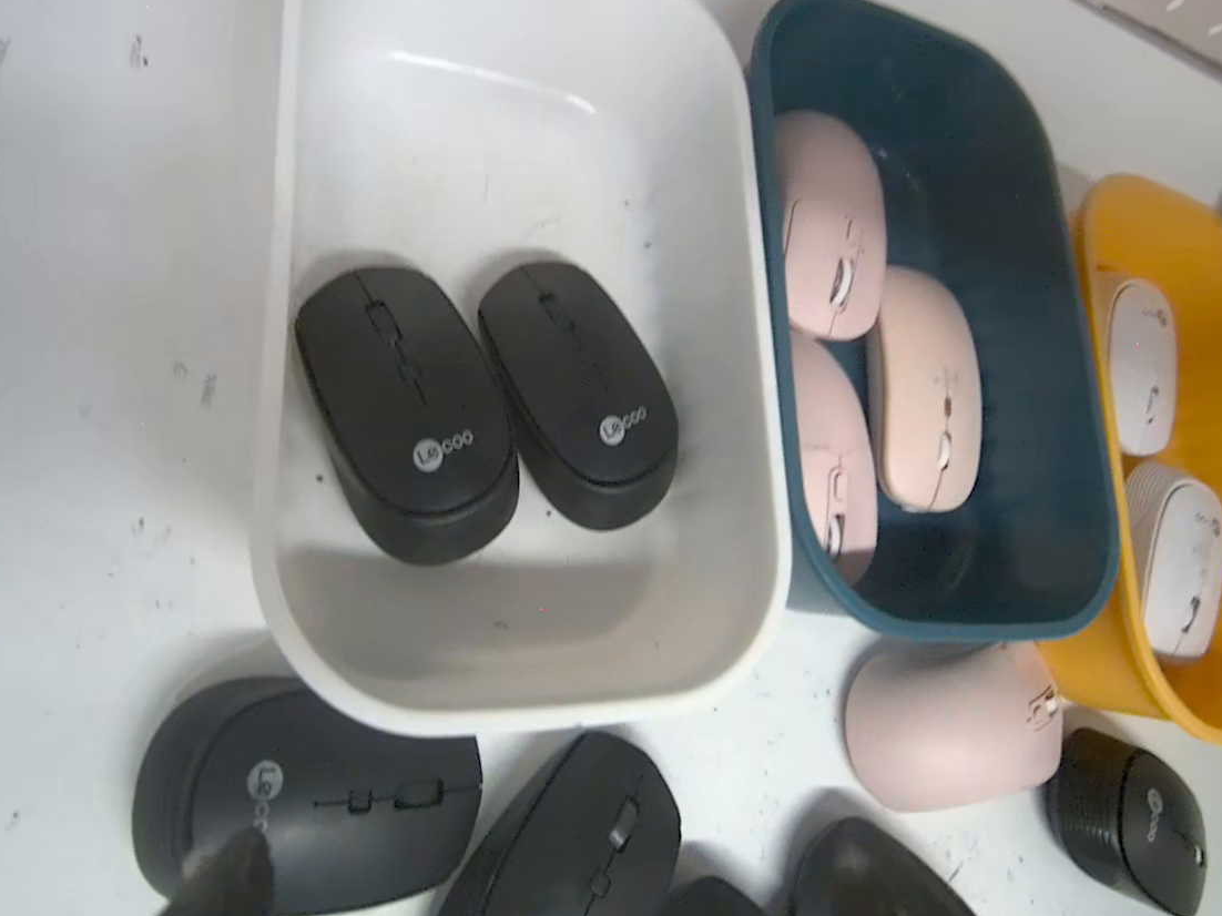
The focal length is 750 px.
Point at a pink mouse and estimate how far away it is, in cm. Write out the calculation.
Location: (824, 160)
Endpoints: (825, 114), (840, 339)
Size in pixels = √((840 − 825)² + (339 − 114)²) = 225 px
Physical size ≈ 9.6 cm
Distance from the camera = focal length × physical size / size in pixels = 750 × 9.6 / 225 = 32.0 cm
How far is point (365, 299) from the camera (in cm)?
25.3
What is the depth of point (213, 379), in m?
0.25
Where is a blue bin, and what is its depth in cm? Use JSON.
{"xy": [994, 571], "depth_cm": 33.1}
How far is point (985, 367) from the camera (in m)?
0.36
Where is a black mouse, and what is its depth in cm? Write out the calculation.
Location: (395, 363)
Endpoints: (369, 267), (456, 560)
Size in pixels = √((456 − 369)² + (560 − 267)²) = 306 px
Physical size ≈ 9.8 cm
Distance from the camera = focal length × physical size / size in pixels = 750 × 9.8 / 306 = 24.0 cm
